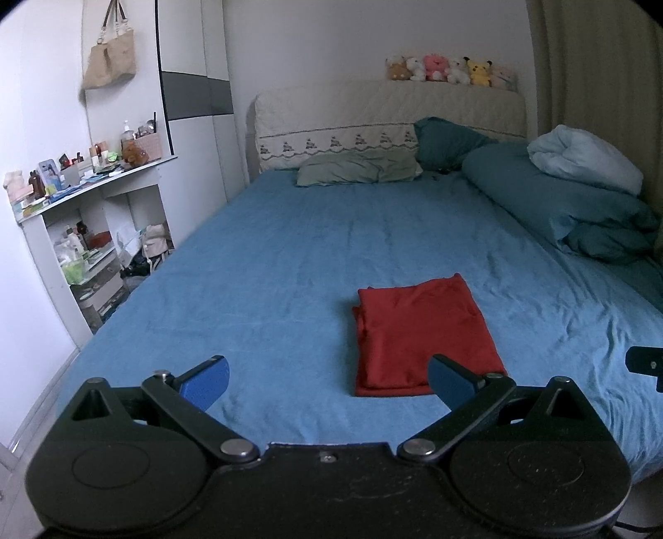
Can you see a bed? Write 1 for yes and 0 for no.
1

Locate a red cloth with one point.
(418, 332)

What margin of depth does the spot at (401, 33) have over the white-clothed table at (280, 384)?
not found

